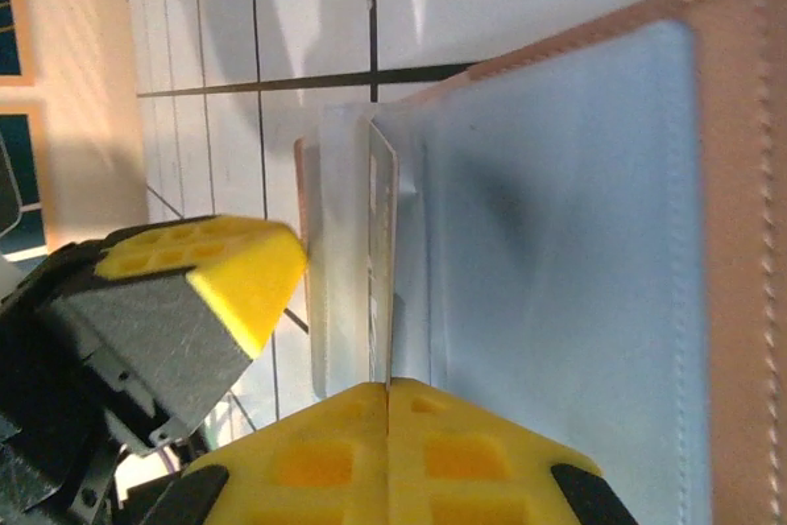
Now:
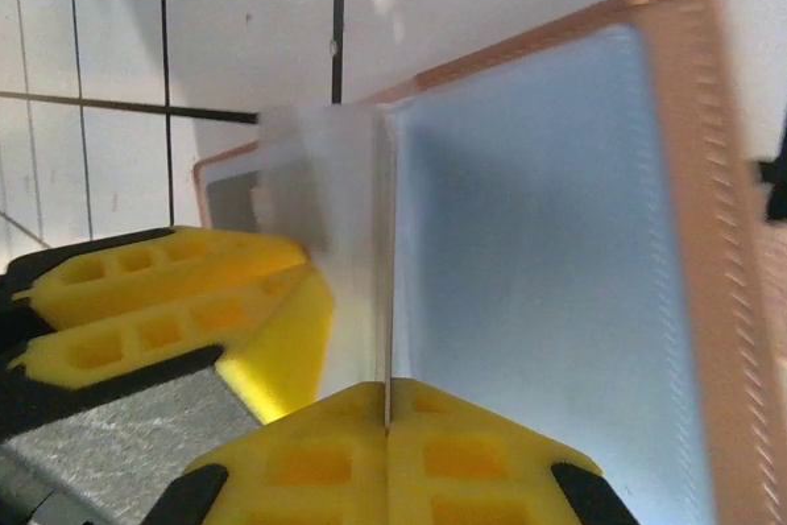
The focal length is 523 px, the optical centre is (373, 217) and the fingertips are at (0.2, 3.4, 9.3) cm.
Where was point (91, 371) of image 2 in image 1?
[126, 272]
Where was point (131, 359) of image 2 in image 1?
[149, 268]
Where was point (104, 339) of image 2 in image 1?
[139, 259]
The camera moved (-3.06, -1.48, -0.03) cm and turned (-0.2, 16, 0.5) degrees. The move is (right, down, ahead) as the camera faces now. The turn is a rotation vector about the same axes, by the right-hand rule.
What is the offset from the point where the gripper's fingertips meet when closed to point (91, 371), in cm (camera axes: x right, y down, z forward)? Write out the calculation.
Same point in image 1: (126, 272)
Lens distortion: small
Corrected for the turn = (126, 272) rotated by (0.2, -16, -0.5) degrees = (-85, 284)
Disparity in x = -85 - 91 = -176 px
Pixels from centre = -85 - 373 = -458 px
Depth = (focal length * move right - pixels from centre * move ahead) / disparity = (523 * (-3.06) - (-458) * (-0.03)) / (-176) = (-1600.38 - 13.74) / (-176) = -1614.12 / (-176) = 9.2 cm
Right of the camera = (x - centre x) * depth / focal length = (91 - 373) * 9.2 / 523 = -5.0 cm
Down from the camera = (y - centre y) * depth / focal length = (371 - 217) * 9.2 / 523 = 2.7 cm
Offset = (right, down, depth) - fingertips = (-5.0, 2.7, 9.2) - (0.2, 3.4, 9.3) = (-5.2, -0.7, -0.1) cm
If I closed now, would that point be between the fingertips? no
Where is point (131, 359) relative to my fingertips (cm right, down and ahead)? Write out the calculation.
Same point in image 1: (149, 268)
Lens distortion: small
Corrected for the turn = (149, 268) rotated by (0.2, -16, -0.5) degrees = (-53, 278)
Disparity in x = -53 - 131 = -184 px
Pixels from centre = -53 - 373 = -426 px
Depth = (focal length * move right - pixels from centre * move ahead) / disparity = (523 * (-3.06) - (-426) * (-0.03)) / (-184) = (-1600.38 - 12.78) / (-184) = -1613.16 / (-184) = 8.8 cm
Right of the camera = (x - centre x) * depth / focal length = (131 - 373) * 8.8 / 523 = -4.1 cm
Down from the camera = (y - centre y) * depth / focal length = (359 - 217) * 8.8 / 523 = 2.4 cm
Offset = (right, down, depth) - fingertips = (-4.1, 2.4, 8.8) - (0.2, 3.4, 9.3) = (-4.3, -1.0, -0.5) cm
If I closed now, would that point be between the fingertips? maybe
